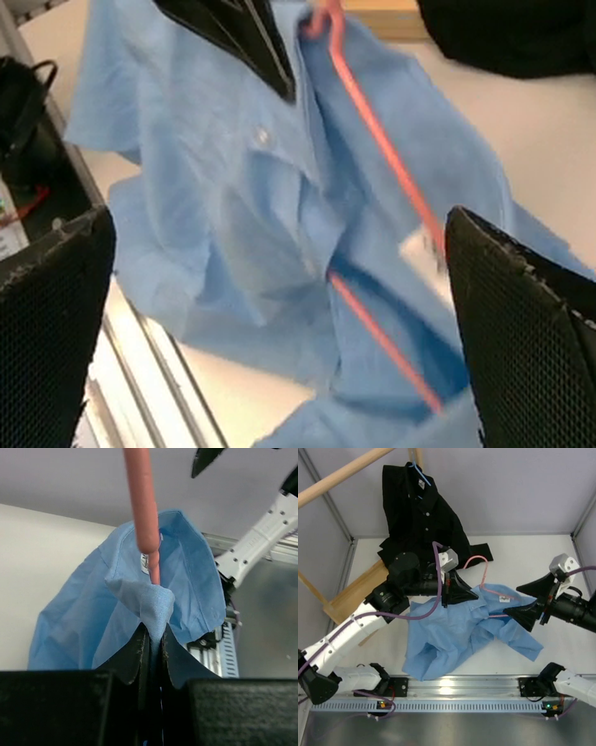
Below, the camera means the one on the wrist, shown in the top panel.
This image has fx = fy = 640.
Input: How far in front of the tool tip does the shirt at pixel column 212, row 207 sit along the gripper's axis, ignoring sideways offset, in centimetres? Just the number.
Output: 11.4
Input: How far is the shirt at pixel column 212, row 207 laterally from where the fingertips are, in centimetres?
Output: left: 4.0
